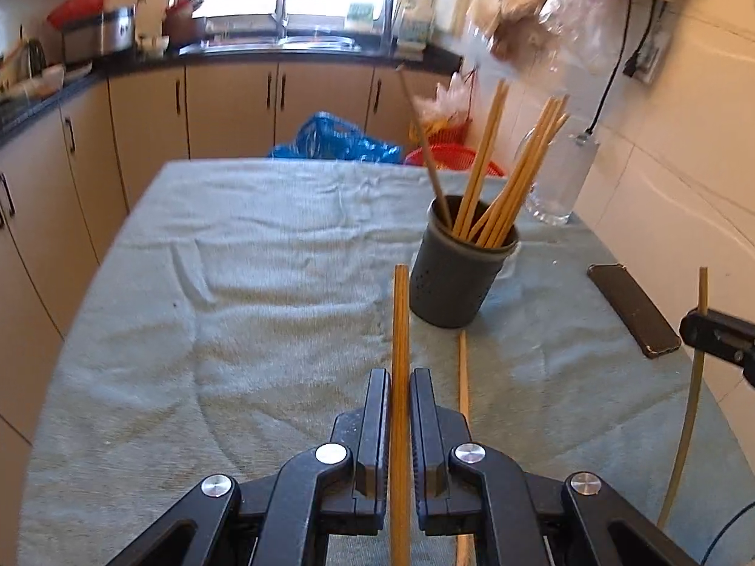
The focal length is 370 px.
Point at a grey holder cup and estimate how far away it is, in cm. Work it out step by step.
Pixel: (452, 277)
Endpoints: (417, 256), (492, 282)
Size in pixels = sqrt((492 - 417)**2 + (282 - 256)**2) = 79 px
Physical size ~ 6.9 cm
Distance = focal length * physical size / size in pixels = 370 * 6.9 / 79 = 32.3 cm
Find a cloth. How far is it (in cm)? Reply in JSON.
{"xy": [233, 320], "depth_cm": 30.4}
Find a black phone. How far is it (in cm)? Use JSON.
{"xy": [654, 334], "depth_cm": 39.1}
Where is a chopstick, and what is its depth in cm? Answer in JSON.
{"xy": [439, 192], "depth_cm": 31.3}
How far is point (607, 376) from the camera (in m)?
0.337
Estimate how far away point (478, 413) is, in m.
0.284
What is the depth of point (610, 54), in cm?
56.8
